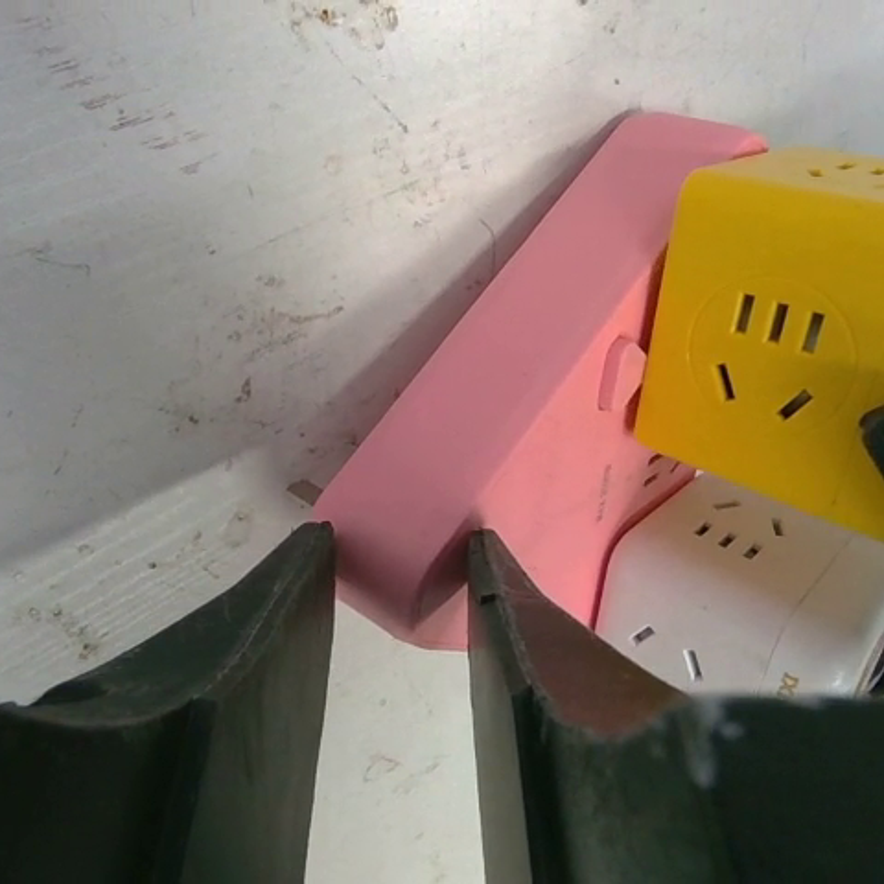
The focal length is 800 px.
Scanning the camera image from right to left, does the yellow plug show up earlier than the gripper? Yes.
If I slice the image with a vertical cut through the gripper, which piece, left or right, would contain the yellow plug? Right.
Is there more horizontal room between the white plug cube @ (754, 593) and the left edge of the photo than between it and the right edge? Yes.
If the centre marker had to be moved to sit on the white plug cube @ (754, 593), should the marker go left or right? Right.
